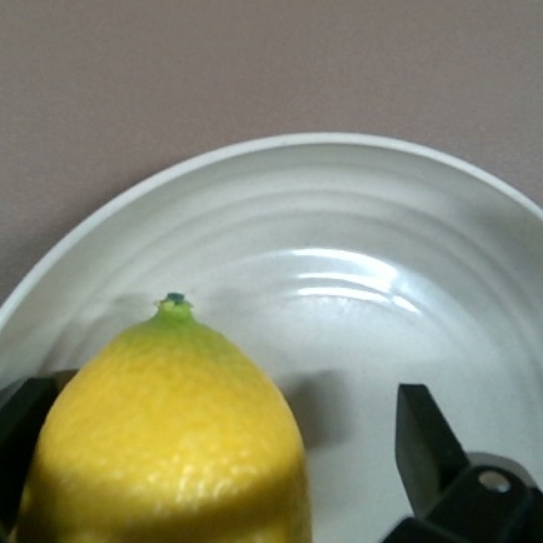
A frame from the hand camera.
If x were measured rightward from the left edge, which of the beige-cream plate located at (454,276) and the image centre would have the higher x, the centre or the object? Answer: the object
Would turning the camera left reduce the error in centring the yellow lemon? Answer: yes
